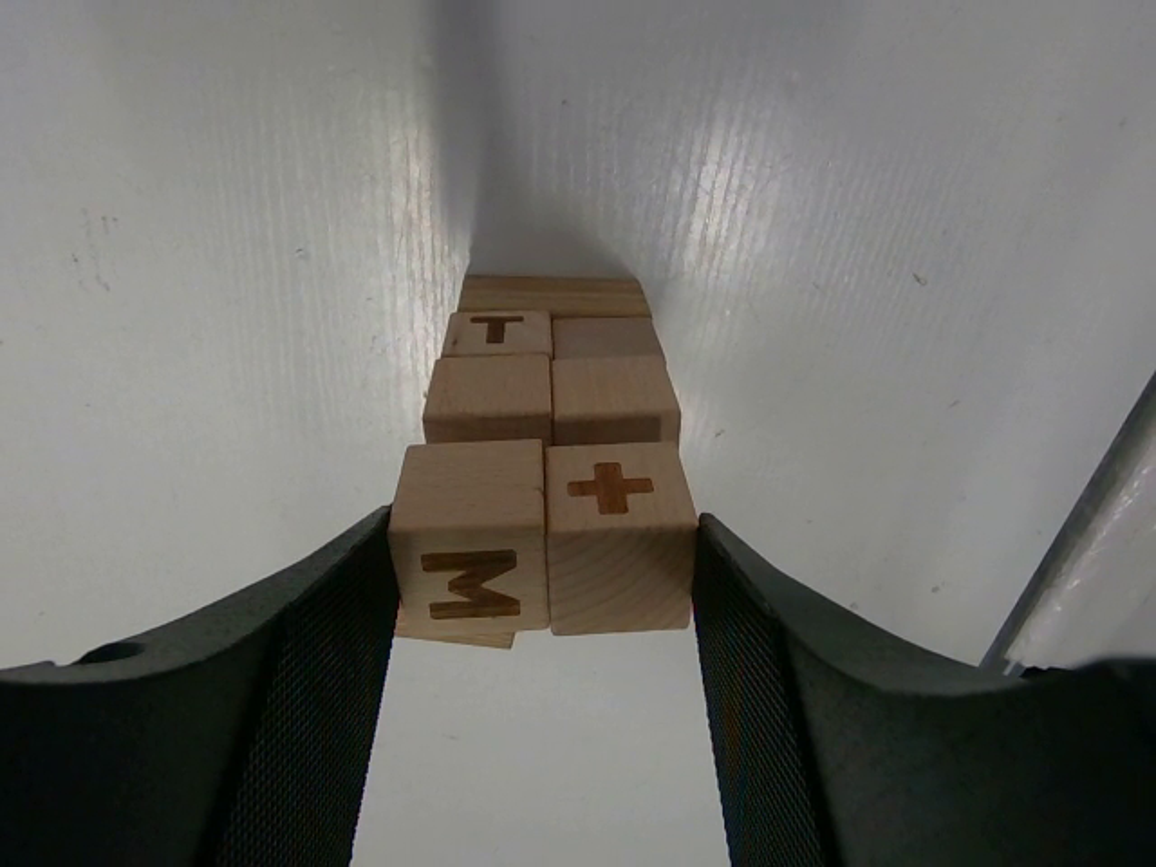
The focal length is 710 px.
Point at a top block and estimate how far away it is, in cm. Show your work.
Position in the image: (488, 333)
Opposite edges: (446, 334), (549, 332)
Apparent size = sqrt((549 - 446)^2 + (334 - 332)^2) = 103 px
True size: about 2.9 cm
Depth = focal length * true size / apparent size = 710 * 2.9 / 103 = 20.0 cm
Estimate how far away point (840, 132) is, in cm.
21.6
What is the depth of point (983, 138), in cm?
22.0
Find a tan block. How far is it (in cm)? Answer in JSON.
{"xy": [624, 522], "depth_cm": 13.7}
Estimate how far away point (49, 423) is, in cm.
25.4
